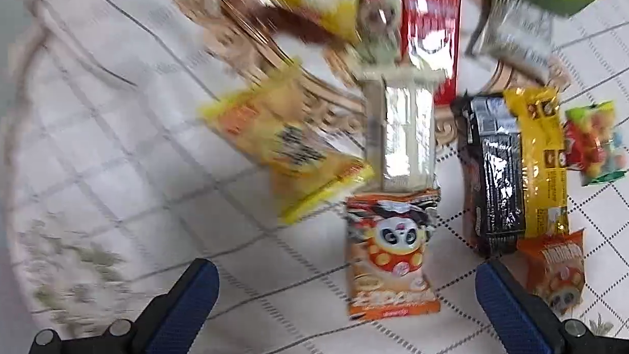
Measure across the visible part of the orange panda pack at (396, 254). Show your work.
Physical size ≈ 5.7 cm
Endpoints: (347, 255), (425, 254)
Apparent size = √((425 − 347)² + (255 − 254)²) = 78 px
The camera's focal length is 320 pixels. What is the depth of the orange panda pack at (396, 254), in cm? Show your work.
Depth = focal length × physical size / apparent size = 320 × 5.7 / 78 = 23.4 cm
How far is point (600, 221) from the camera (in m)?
0.224
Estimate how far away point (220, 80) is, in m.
0.205
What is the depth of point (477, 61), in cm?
22.9
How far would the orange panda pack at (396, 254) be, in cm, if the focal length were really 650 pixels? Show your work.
Depth = focal length × physical size / apparent size = 650 × 5.7 / 78 = 47.5 cm
